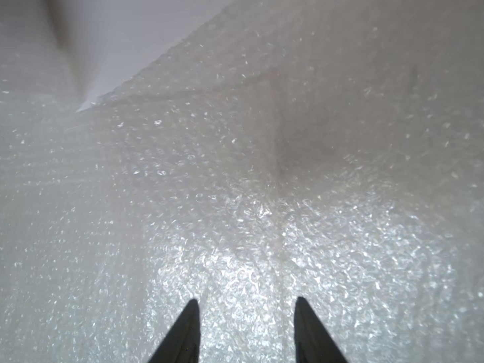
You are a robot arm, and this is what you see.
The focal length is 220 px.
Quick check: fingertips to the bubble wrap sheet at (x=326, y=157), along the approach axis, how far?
about 8.1 cm
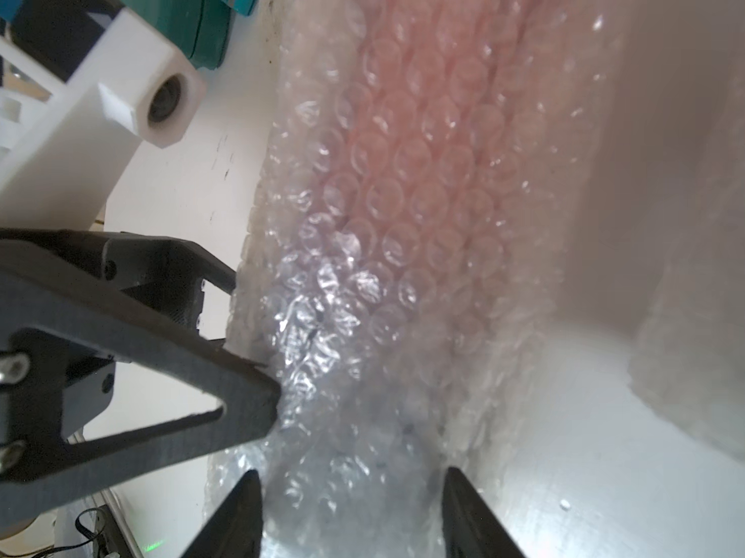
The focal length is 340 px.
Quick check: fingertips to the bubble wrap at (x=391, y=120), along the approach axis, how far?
about 2.5 cm
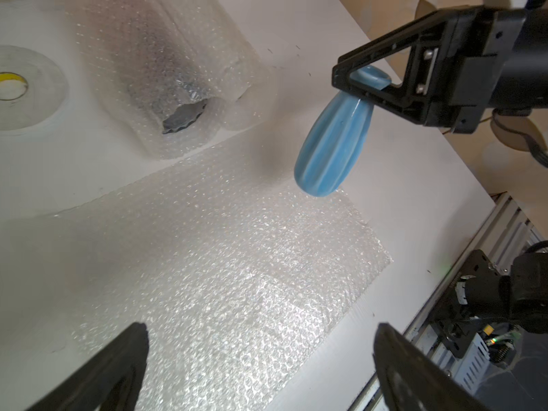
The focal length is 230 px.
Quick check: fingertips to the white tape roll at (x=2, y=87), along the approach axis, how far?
about 25.7 cm
